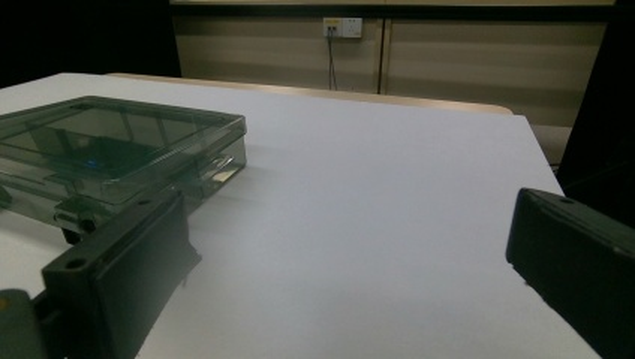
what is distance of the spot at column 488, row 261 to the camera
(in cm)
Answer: 19.3 centimetres
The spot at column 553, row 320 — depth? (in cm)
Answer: 15.8 centimetres
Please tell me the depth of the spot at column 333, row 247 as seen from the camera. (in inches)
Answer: 8.1 inches
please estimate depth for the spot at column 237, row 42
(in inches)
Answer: 63.8 inches
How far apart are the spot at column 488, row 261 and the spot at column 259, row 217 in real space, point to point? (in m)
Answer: 0.151 metres
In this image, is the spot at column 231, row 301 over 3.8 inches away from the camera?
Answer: Yep
